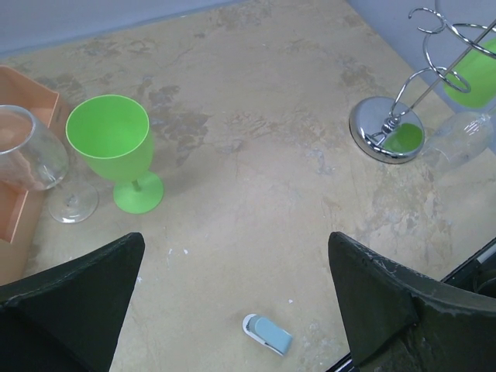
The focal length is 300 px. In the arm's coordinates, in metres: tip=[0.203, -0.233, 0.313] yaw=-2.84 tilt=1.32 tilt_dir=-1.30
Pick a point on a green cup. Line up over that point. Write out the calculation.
Green cup: pixel (107, 129)
Going straight down, the gripper lands at: (216, 309)
Gap right in the picture ~ -0.145 m
Gap up in the picture ~ 0.184 m
Picture right, in the arm's axes = (cos(yaw), sin(yaw)) = (cos(-2.84), sin(-2.84)) = (-0.955, -0.297)
Picture up, in the arm's axes = (-sin(yaw), cos(yaw)) = (0.297, -0.955)
Move = gap right * picture right + gap up * picture up = -0.145 * (-0.955, -0.297) + 0.184 * (0.297, -0.955) = (0.193, -0.133) m
Target = tip + move = (0.203, -0.233) + (0.193, -0.133) = (0.396, -0.366) m
Distance to move = sqrt(0.193**2 + (-0.133)**2) = 0.234 m
Lined up to begin with (within 0.02 m)? 0.234 >= 0.02, so no
